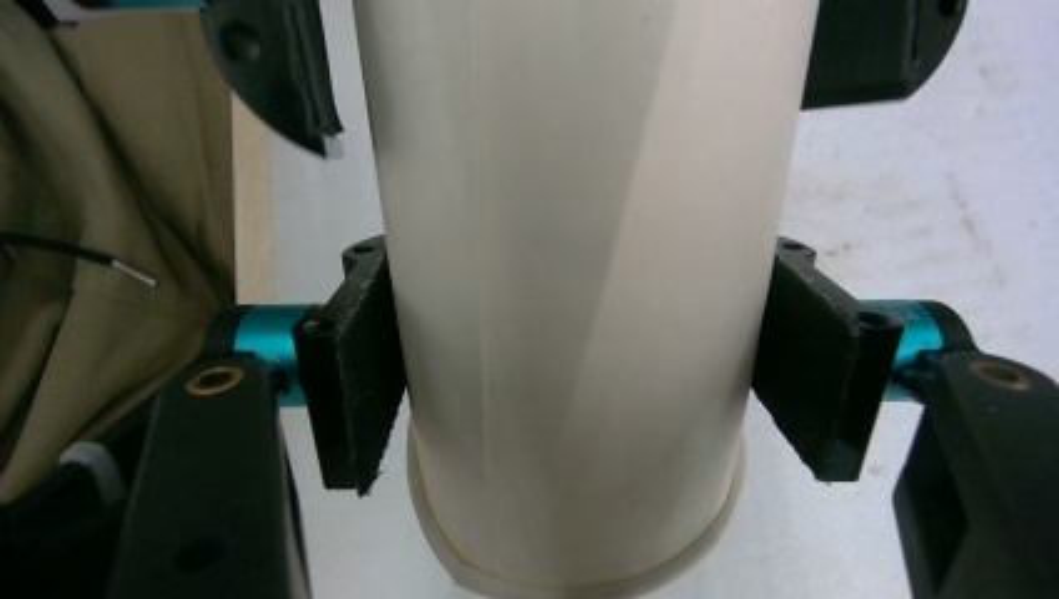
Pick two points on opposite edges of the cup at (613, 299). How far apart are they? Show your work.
Physical size ~ 5.8 cm
Opposite edges: (395, 299), (765, 299)
Size in pixels = 765 - 395 = 370 px
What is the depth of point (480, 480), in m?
0.087
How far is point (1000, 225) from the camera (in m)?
0.213
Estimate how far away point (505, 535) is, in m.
0.090
